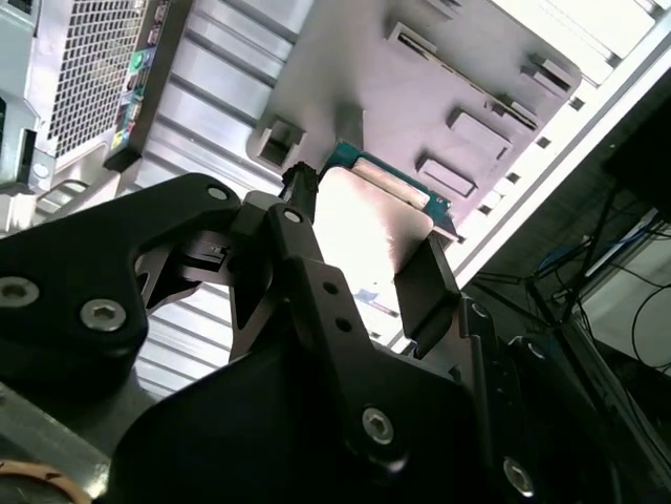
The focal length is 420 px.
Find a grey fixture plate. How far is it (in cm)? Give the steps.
Position in the image: (348, 63)
Endpoints: (295, 45), (522, 151)
Size in pixels = sqrt((522 - 295)^2 + (151 - 45)^2) = 251 px
Real size ≈ 21.6 cm
Distance = focal length * real size / size in pixels = 420 * 21.6 / 251 = 36.1 cm
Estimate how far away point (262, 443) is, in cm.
6.2
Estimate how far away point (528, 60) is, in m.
0.331
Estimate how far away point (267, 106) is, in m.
0.361
